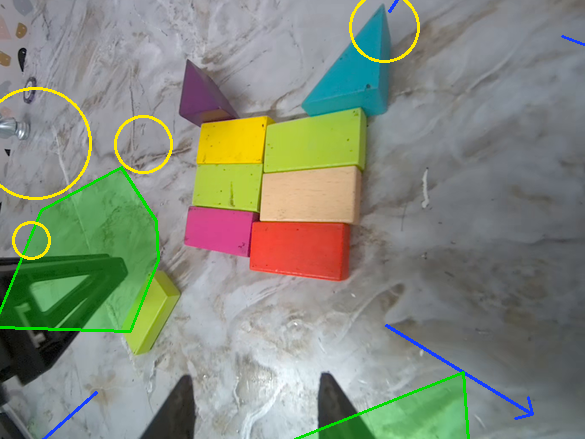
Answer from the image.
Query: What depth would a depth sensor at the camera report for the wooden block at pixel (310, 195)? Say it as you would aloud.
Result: seventeen centimetres
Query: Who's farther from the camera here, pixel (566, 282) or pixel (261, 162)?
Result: pixel (261, 162)
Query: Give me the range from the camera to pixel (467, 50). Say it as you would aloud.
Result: sixteen centimetres
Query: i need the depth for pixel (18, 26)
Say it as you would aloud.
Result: forty-seven centimetres
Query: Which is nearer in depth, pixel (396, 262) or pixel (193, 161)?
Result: pixel (396, 262)
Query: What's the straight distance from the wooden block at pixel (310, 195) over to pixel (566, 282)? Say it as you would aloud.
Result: twelve centimetres
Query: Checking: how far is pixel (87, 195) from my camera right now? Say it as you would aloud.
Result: thirty centimetres
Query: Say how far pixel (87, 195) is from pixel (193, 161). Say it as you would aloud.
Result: seventeen centimetres
